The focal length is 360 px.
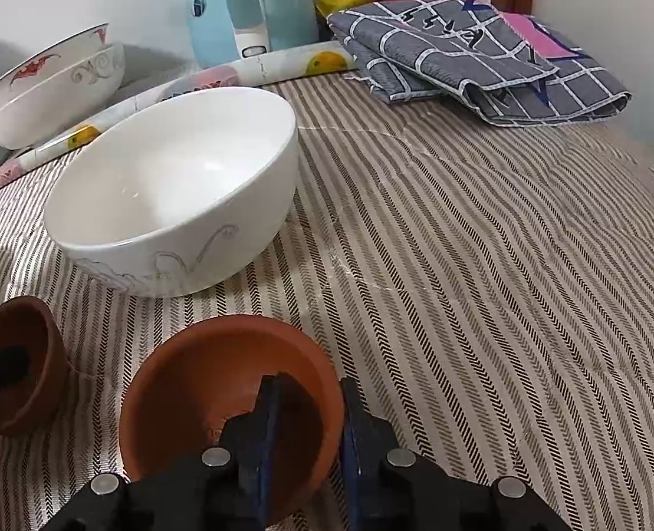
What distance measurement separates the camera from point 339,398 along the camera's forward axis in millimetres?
99

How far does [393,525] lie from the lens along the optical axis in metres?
0.061

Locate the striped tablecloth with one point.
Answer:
(508, 277)

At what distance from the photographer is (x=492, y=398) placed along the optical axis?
4.76 inches

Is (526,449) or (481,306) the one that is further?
(481,306)

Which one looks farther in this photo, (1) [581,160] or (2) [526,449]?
(1) [581,160]

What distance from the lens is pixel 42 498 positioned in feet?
0.315

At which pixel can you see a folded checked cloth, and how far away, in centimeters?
(479, 59), 24.3 centimeters

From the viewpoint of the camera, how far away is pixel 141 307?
0.160m

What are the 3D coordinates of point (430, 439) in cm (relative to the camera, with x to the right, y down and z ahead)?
(3.7, 6.0, 11.3)

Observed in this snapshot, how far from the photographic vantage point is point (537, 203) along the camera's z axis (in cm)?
18.9

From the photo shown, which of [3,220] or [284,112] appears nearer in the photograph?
[284,112]

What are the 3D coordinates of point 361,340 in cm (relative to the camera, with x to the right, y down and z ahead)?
(1.4, 3.0, 14.2)

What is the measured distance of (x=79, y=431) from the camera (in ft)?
0.390

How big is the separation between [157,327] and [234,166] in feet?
0.296

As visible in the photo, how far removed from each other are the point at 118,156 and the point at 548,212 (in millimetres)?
246

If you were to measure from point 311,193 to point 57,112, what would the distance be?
0.290 meters

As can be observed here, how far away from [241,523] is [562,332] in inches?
5.80

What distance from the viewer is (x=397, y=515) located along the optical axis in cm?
6.1
